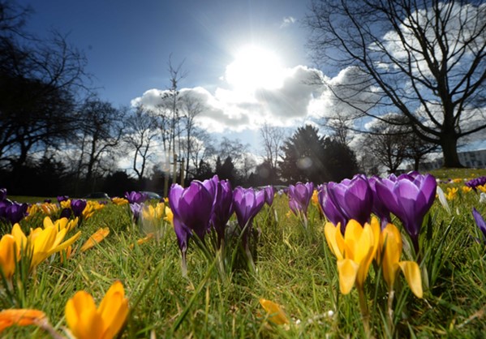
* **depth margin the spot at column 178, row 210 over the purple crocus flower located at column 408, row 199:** 46 mm
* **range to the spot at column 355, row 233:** 208 mm
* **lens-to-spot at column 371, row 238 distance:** 194 mm
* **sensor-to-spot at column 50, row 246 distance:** 246 mm
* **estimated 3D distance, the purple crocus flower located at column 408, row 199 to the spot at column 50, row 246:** 284 mm
